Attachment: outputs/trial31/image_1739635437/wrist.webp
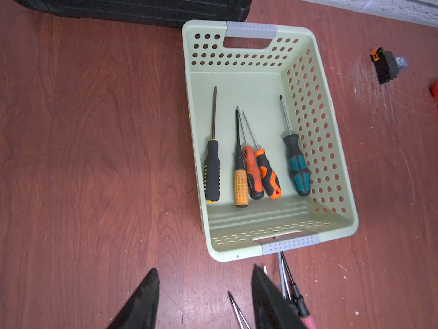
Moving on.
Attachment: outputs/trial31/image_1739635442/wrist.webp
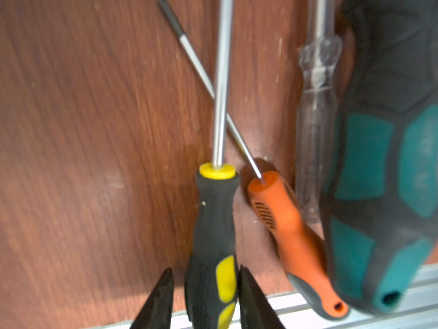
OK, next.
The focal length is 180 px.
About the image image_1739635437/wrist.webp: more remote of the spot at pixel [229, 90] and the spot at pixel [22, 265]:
the spot at pixel [229, 90]
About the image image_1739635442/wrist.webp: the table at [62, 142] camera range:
6.6 cm
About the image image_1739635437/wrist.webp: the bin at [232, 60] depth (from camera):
32.2 cm
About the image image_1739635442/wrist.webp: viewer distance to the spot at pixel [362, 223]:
6.0 cm
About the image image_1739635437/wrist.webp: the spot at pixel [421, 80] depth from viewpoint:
47.4 cm
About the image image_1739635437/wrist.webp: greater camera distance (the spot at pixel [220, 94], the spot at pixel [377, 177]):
the spot at pixel [377, 177]
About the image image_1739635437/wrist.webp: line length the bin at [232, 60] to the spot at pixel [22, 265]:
41.2 cm
